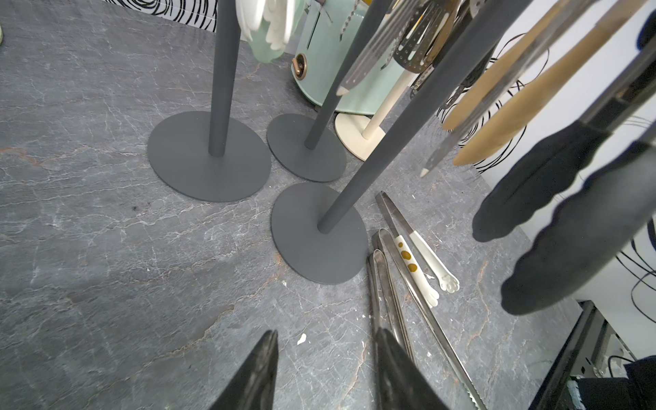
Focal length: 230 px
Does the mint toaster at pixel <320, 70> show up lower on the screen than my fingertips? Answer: no
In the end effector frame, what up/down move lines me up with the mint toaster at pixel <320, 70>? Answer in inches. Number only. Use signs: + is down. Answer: -4.2
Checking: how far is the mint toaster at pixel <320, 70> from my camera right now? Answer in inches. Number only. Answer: 15.3
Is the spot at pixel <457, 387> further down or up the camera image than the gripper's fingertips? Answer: down
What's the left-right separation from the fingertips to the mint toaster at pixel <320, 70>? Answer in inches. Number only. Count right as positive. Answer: -0.4
